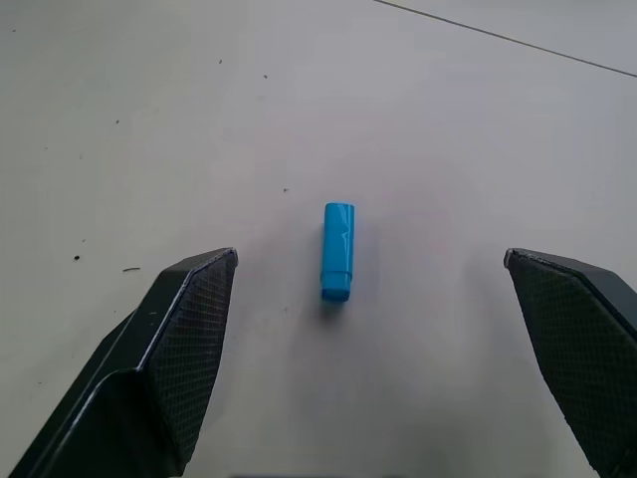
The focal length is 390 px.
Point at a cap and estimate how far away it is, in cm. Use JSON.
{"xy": [337, 250], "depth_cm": 11.6}
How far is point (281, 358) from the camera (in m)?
0.108
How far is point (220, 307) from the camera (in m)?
0.088
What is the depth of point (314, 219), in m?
0.133
